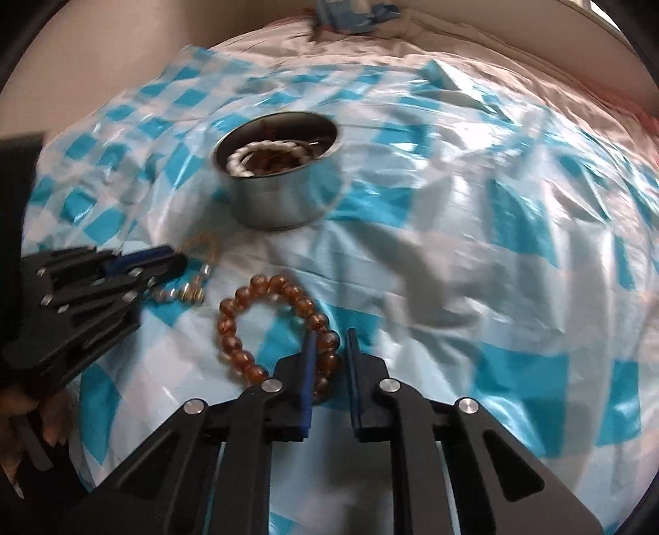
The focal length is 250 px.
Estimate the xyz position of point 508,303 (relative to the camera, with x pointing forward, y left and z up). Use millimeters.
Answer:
(112, -95, -14)

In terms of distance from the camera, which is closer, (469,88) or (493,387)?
(493,387)

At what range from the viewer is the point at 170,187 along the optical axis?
0.640 ft

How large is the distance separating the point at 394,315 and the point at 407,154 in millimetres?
156

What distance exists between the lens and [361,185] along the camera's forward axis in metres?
0.190

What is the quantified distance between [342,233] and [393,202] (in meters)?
0.046

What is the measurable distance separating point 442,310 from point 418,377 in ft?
0.120

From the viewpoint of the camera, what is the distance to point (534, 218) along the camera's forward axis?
121 mm

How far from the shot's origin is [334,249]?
15.3 centimetres

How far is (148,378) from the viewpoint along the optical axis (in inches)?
4.10

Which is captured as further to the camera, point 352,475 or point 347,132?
point 347,132

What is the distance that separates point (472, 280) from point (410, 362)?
55 mm

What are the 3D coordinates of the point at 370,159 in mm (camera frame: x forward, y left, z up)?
(205, -35, 103)

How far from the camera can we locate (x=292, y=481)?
0.078 metres

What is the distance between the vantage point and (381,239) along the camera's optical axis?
14.7 cm

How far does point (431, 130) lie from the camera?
21.8 centimetres

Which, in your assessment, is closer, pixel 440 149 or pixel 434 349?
pixel 434 349

